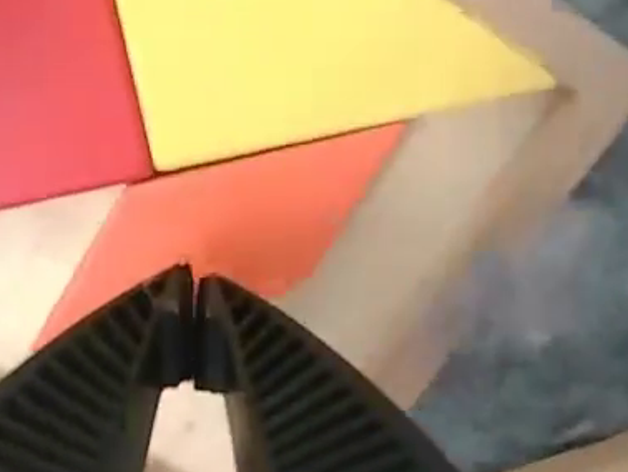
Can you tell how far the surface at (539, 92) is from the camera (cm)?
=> Close to 13.4 cm.
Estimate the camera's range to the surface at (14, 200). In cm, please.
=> 12.1 cm, roughly.
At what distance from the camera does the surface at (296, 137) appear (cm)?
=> It's 12.4 cm away.
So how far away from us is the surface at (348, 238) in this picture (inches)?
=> Around 5.5 in.
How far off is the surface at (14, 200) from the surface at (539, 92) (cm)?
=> approx 9.1 cm
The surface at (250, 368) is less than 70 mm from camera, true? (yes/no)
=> No
